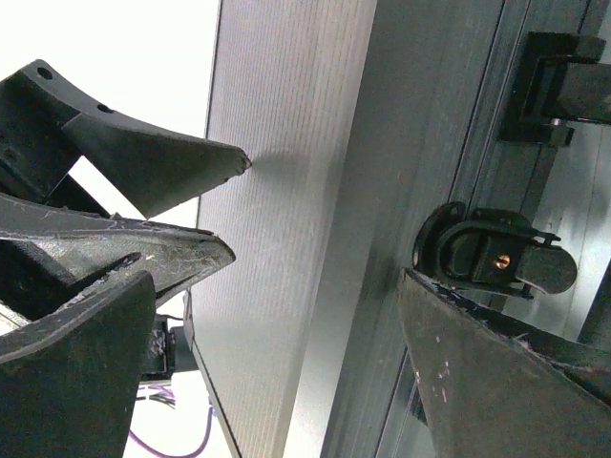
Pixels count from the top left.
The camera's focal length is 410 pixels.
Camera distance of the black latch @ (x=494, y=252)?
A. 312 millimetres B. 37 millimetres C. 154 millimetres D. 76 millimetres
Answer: C
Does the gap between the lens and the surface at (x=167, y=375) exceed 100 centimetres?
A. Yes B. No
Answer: B
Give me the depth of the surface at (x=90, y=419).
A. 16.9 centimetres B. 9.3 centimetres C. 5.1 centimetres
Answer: B
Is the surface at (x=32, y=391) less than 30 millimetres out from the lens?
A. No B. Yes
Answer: A
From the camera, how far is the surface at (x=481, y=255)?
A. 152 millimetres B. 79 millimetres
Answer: A
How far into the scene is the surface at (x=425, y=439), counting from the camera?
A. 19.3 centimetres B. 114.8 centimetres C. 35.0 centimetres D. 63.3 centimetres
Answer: A
